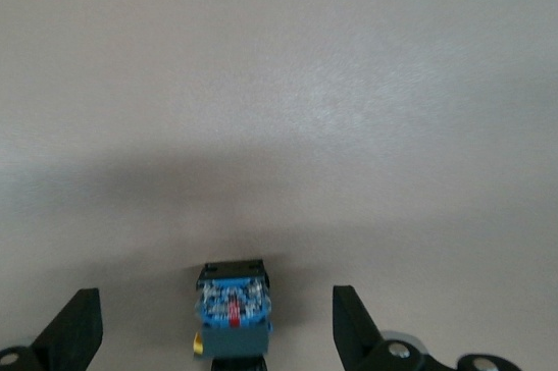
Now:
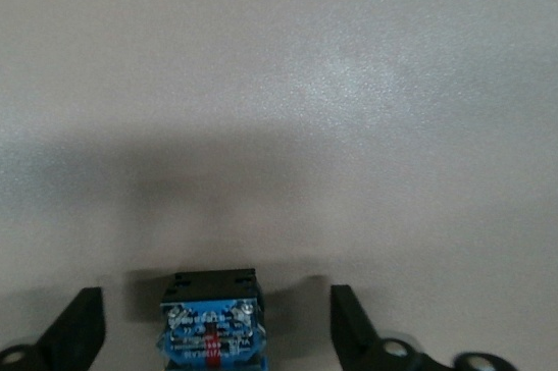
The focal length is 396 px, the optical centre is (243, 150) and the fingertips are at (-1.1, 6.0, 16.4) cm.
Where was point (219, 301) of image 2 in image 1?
[238, 279]
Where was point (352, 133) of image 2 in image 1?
[355, 145]
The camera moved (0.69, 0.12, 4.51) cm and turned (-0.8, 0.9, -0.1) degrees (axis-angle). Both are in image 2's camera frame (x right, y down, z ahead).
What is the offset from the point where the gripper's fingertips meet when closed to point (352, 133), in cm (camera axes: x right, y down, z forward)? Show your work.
Same point in image 1: (355, 145)
Lens distortion: small, but there's too little parallax to triangulate reliably
Depth by eye ≈ 15.0 cm
Right of the camera = (x - centre x) · depth / focal length = (352 - 243) · 15.0 / 396 = 4.1 cm
Down from the camera = (y - centre y) · depth / focal length = (133 - 150) · 15.0 / 396 = -0.6 cm
From the fingertips = (right, down, depth) - fingertips = (4.1, -0.6, 15.0) - (-1.1, 6.0, 16.4) = (5.2, -6.6, -1.4) cm
Between the fingers? no
